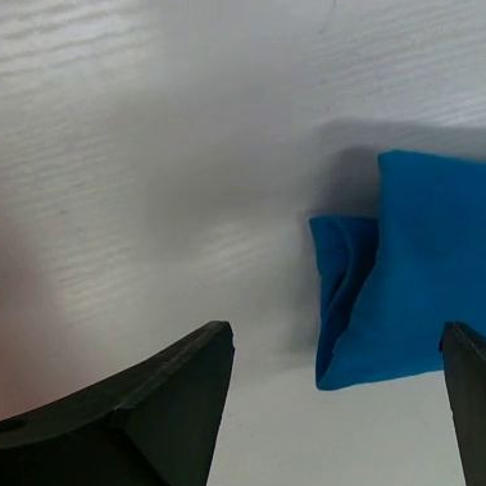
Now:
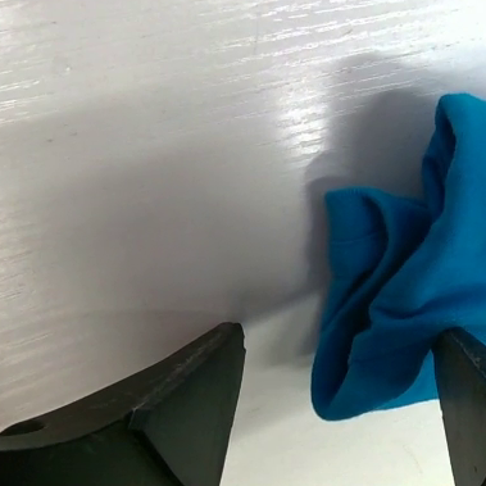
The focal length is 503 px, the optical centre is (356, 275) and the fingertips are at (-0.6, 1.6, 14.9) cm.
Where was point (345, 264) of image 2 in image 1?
[326, 266]
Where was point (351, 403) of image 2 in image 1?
[343, 376]
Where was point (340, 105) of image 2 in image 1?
[316, 158]
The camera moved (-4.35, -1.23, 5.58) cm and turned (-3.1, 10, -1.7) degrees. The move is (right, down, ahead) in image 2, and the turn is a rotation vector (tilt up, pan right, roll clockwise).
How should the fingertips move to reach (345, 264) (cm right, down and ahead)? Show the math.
Same point in image 1: (326, 266)
Lens distortion: small
Without the rotation = (326, 266) rotated by (3.1, -10, 1.7) degrees = (237, 236)
Disparity in x = 237 − 345 = -108 px
Pixels from centre = 237 − 356 = -119 px
Depth = (focal length × move right − pixels from centre × move ahead) / disparity = (503 × (-4.35) − (-119) × 5.58) / (-108) = (-2188.05 − (-664.02)) / (-108) = -1524.03 / (-108) = 14.1 cm
Right of the camera = (x − centre x) × depth / focal length = (345 − 356) × 14.1 / 503 = -0.3 cm
Down from the camera = (y − centre y) × depth / focal length = (264 − 275) × 14.1 / 503 = -0.3 cm
From the fingertips = (right, down, depth) − fingertips = (-0.3, -0.3, 14.1) − (-0.6, 1.6, 14.9) = (0.3, -1.9, -0.8) cm
Is that point where the fingertips would close? maybe
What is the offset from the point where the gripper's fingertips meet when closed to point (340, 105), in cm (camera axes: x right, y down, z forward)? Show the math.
Same point in image 1: (316, 158)
Lens distortion: small
Without the rotation = (316, 158) rotated by (3.1, -10, 1.7) degrees = (228, 122)
Disparity in x = 228 − 340 = -112 px
Pixels from centre = 228 − 356 = -128 px
Depth = (focal length × move right − pixels from centre × move ahead) / disparity = (503 × (-4.35) − (-128) × 5.58) / (-112) = (-2188.05 − (-714.24)) / (-112) = -1473.81 / (-112) = 13.2 cm
Right of the camera = (x − centre x) × depth / focal length = (340 − 356) × 13.2 / 503 = -0.4 cm
Down from the camera = (y − centre y) × depth / focal length = (105 − 275) × 13.2 / 503 = -4.5 cm
From the fingertips = (right, down, depth) − fingertips = (-0.4, -4.5, 13.2) − (-0.6, 1.6, 14.9) = (0.2, -6.1, -1.7) cm
Is that point where the fingertips would close? no
